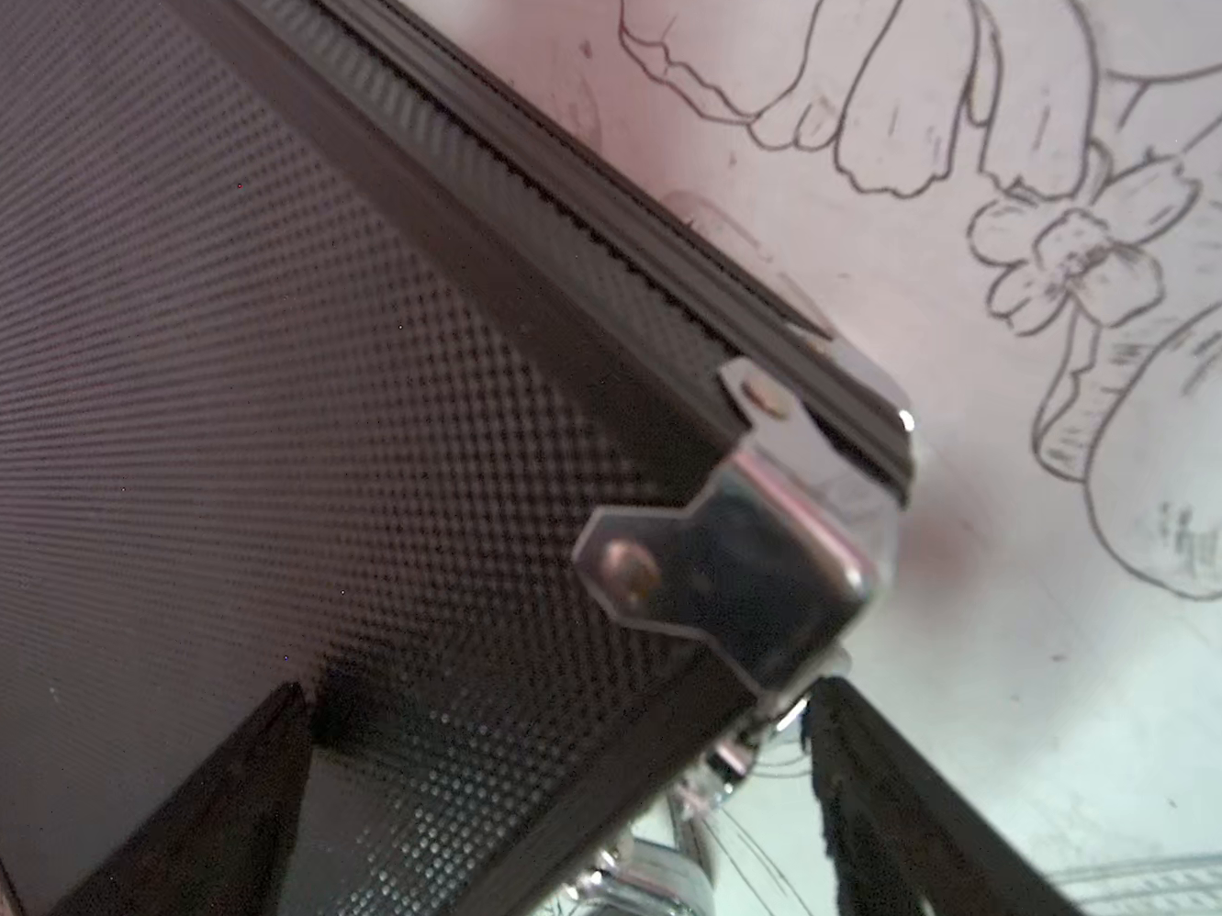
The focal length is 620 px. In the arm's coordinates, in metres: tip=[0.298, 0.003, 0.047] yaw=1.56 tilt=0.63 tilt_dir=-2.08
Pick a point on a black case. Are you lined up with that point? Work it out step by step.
Black case: pixel (315, 332)
Going straight down, the gripper lands at: (564, 719)
Gap right in the image ≈ -0.030 m
Gap up in the image ≈ 0.056 m
Image right, in the arm's axes = (cos(yaw), sin(yaw)) = (cos(1.56), sin(1.56)) = (0.011, 1.000)
Image up, in the arm's axes = (-sin(yaw), cos(yaw)) = (-1.000, 0.011)
Move = gap right × image right + gap up × image up = -0.030 × (0.011, 1.000) + 0.056 × (-1.000, 0.011) = (-0.056, -0.029) m
New position = tip + move = (0.298, 0.003) + (-0.056, -0.029) = (0.242, -0.026) m
Distance to move = √((-0.056)² + (-0.029)²) = 0.063 m
Lined up (within 0.02 m)? 0.063 ≥ 0.02, so no
